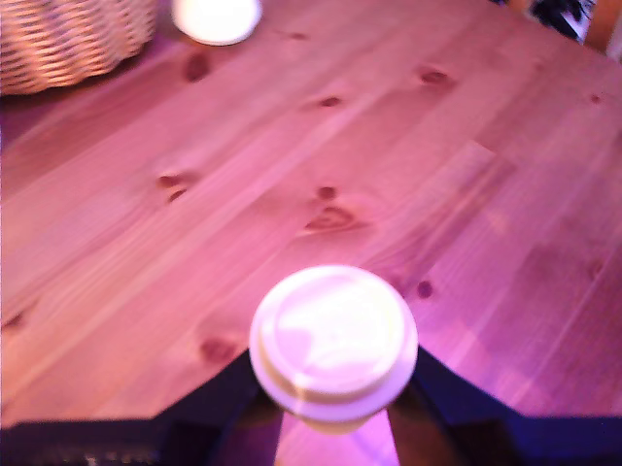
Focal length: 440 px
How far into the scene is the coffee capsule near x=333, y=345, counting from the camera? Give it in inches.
Estimated at 3.3 inches.
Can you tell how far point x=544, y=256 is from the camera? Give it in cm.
I'd estimate 33.4 centimeters.
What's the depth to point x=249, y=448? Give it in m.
Point x=249, y=448 sits about 0.091 meters away.
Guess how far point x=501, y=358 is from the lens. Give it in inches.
I'd say 11.5 inches.
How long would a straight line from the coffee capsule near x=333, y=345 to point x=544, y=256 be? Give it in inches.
Estimated: 11.9 inches.
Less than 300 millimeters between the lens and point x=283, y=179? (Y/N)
N
